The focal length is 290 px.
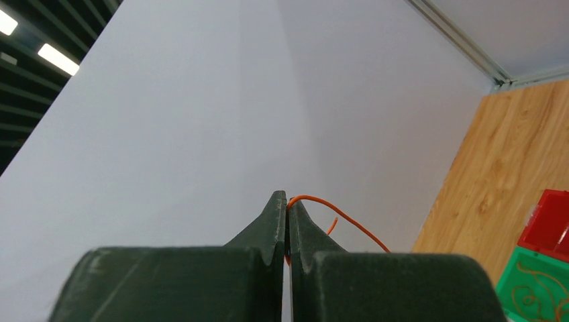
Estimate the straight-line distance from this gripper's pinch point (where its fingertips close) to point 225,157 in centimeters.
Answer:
54.0

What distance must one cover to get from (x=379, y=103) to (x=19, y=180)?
820mm

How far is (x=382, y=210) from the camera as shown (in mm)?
802

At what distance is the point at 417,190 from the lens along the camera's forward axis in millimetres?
833

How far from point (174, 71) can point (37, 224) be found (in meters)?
0.407

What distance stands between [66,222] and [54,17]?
225.7cm

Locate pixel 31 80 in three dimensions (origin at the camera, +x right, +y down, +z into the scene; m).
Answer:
(-1.984, -0.643, 2.198)

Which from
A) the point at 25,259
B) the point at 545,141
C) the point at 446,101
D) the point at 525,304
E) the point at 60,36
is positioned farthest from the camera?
the point at 60,36

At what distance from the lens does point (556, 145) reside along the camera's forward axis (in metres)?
0.634

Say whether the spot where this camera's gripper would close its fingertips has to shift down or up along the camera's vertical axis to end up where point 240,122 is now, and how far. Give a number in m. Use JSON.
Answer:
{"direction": "up", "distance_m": 0.115}

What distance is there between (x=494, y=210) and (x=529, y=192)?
7.9cm

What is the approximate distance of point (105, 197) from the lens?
59.5cm

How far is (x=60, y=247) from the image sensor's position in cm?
57.5

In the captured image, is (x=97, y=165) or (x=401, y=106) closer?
(x=97, y=165)

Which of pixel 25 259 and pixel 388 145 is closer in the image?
pixel 25 259

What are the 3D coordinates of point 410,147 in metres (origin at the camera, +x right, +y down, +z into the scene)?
(0.343, -0.047, 0.820)

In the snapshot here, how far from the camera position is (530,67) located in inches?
31.81

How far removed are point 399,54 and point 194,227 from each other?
69.9 centimetres

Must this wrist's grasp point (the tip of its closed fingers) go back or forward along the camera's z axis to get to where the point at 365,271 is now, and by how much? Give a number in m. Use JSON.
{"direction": "back", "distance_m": 0.116}

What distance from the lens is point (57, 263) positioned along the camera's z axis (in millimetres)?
574

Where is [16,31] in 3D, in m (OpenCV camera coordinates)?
(-1.758, -0.854, 1.850)

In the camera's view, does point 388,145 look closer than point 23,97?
Yes

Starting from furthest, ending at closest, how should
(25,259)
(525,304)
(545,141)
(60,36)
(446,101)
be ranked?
(60,36)
(446,101)
(545,141)
(25,259)
(525,304)

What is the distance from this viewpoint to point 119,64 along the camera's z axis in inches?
23.34

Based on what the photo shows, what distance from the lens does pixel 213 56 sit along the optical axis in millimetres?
651

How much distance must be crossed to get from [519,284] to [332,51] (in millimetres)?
628

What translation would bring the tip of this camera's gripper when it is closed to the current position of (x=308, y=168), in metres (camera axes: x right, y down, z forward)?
(0.049, -0.007, 0.582)
